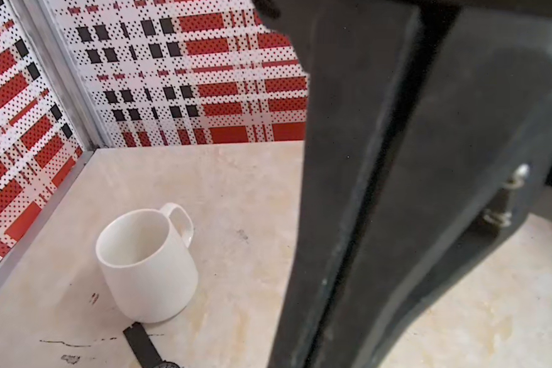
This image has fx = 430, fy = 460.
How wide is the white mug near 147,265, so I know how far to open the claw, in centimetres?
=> approx. 8.8cm
